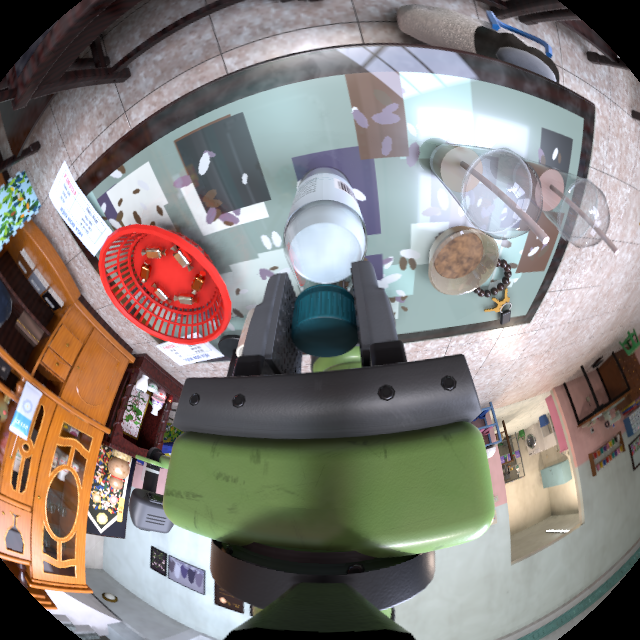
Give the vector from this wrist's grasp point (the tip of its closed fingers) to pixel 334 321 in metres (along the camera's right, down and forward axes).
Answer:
(0.003, 0.015, -0.030)

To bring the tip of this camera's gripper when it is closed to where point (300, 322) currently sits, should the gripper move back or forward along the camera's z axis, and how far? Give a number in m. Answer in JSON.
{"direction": "back", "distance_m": 0.028}

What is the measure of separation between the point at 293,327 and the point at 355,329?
28 mm

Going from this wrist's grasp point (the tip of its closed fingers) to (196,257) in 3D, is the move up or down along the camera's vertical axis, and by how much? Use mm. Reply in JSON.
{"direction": "up", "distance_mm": 73}

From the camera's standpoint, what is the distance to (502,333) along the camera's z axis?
1.278m

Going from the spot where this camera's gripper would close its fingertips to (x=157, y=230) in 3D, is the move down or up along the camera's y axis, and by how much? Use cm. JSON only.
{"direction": "up", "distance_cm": 10.8}

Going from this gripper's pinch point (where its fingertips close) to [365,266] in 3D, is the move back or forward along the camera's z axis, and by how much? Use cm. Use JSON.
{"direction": "back", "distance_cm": 2.2}

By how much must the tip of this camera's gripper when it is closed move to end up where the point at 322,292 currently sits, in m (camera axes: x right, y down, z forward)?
(-0.002, 0.002, -0.023)

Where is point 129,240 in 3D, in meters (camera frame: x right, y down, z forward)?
(-0.335, -0.140, 0.313)

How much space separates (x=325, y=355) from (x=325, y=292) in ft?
0.106

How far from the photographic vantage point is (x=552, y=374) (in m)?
1.891

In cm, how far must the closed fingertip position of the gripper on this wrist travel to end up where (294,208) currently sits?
7.8

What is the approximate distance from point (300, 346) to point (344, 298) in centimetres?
3.1

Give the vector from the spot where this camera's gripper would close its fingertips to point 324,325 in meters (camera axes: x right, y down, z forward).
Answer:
(-0.001, 0.017, -0.028)

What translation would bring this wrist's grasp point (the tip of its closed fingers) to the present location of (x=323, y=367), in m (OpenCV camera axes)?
(0.002, 0.087, 0.233)

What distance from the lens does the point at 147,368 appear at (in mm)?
1513

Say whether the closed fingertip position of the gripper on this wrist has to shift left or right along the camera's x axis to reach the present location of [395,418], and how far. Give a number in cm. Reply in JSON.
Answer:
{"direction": "right", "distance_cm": 1.6}

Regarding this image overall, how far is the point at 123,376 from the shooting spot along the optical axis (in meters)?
1.451

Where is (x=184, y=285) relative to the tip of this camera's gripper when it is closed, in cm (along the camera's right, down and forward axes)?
(-26.9, -5.4, 28.7)

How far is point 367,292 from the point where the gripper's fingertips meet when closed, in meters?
0.038
